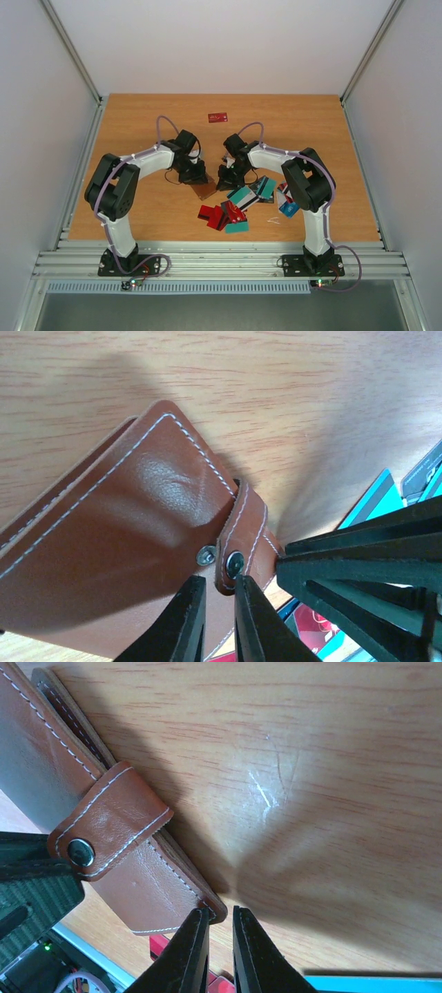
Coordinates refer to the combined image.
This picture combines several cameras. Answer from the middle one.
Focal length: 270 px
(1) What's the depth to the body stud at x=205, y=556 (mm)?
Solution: 96
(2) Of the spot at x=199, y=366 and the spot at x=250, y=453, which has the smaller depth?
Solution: spot at x=199, y=366
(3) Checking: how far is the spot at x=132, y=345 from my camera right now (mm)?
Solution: 75
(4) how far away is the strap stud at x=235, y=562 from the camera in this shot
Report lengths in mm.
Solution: 94
